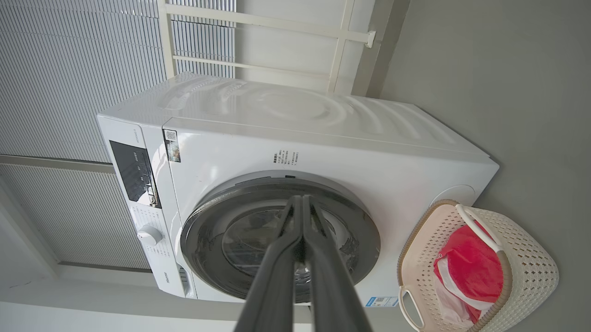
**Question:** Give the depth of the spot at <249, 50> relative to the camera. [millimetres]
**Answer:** Approximately 1143 mm

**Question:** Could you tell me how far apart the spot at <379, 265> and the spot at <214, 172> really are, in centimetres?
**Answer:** Approximately 49.9 cm

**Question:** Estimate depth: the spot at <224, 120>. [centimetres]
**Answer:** Approximately 46.1 cm

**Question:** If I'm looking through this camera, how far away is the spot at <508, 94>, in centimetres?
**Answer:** Approximately 46.5 cm

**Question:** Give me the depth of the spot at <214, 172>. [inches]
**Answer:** Approximately 18.0 in

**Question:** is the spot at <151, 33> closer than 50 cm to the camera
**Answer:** Nope

